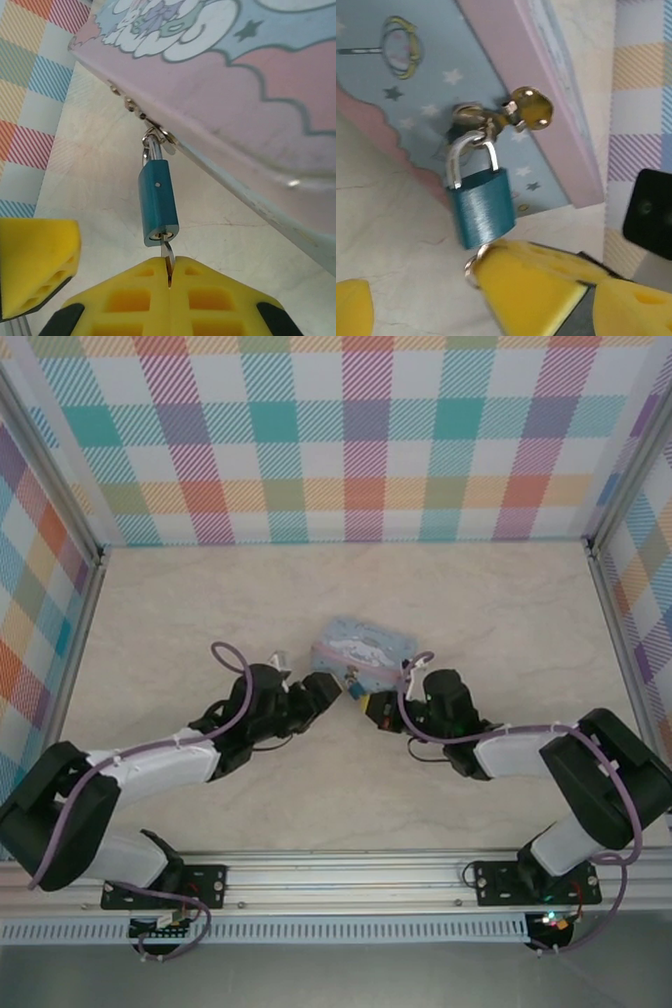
> how far to the padlock @ <480, 205> from the fingertips
No need to be exact.
49mm
